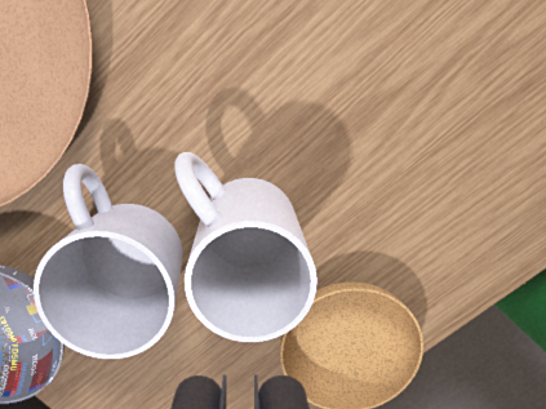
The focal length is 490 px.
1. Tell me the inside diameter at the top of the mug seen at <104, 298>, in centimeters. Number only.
8
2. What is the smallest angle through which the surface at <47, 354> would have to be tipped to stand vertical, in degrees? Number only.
32
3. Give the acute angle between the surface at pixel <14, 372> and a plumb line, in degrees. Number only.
29
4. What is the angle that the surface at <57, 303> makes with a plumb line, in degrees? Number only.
2
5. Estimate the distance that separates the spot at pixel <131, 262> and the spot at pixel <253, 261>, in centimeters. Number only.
9
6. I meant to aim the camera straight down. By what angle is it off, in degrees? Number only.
15
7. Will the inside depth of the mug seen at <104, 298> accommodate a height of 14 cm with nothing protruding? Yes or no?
No
